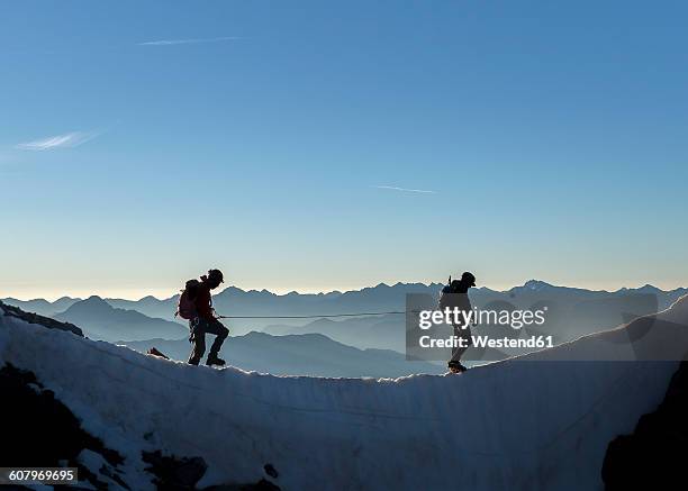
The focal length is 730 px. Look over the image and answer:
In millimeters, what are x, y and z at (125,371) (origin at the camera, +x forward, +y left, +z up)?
(21781, 6481, -3732)

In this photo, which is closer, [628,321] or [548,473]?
[548,473]

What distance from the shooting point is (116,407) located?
68.0 feet

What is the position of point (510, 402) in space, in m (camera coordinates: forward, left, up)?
(25.77, -5.85, -5.52)

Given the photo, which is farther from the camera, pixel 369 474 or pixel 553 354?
pixel 553 354

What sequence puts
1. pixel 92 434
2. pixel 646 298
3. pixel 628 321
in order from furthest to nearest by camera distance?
pixel 646 298, pixel 628 321, pixel 92 434

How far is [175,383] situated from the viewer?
874 inches

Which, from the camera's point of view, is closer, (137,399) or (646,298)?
(137,399)

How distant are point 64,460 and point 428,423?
38.8ft

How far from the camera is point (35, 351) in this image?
20641 millimetres

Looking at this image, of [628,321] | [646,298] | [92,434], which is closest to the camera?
[92,434]

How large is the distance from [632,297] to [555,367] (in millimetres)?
13377

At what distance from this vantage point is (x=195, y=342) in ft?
80.2

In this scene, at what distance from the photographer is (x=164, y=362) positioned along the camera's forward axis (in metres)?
22.8

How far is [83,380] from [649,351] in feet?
63.6

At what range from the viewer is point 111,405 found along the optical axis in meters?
20.7

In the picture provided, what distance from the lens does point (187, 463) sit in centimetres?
2027

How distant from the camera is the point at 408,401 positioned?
25203 millimetres

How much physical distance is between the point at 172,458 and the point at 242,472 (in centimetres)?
201

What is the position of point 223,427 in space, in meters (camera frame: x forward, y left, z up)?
(21.72, 3.57, -5.38)

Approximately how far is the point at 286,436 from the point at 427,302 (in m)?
16.1

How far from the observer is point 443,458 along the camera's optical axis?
24.0m

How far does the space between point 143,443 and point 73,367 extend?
3.04m
